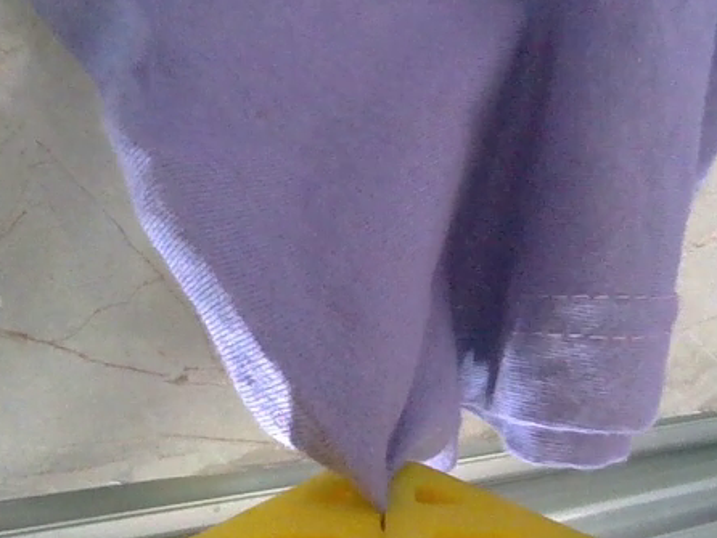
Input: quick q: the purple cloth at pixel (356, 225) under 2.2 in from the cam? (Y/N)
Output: N
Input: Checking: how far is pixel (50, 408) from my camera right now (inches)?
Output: ~4.6 in
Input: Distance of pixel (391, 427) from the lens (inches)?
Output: ~3.7 in
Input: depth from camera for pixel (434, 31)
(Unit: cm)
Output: ~10.7 cm
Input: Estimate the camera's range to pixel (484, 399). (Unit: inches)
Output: ~4.8 in
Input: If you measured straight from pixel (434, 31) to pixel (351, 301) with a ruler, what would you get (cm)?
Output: ~4.9 cm
